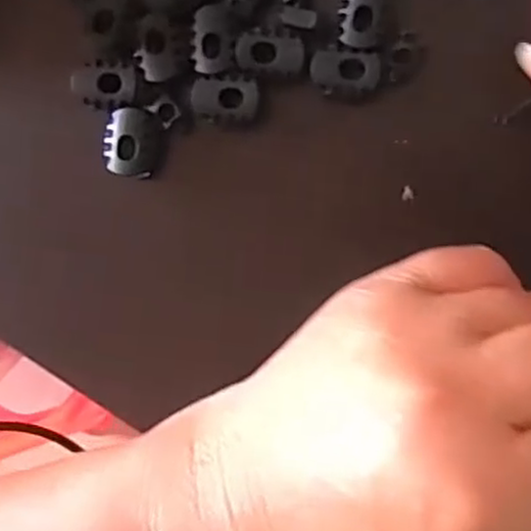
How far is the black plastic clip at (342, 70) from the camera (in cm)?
22.2
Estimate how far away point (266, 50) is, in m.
0.223
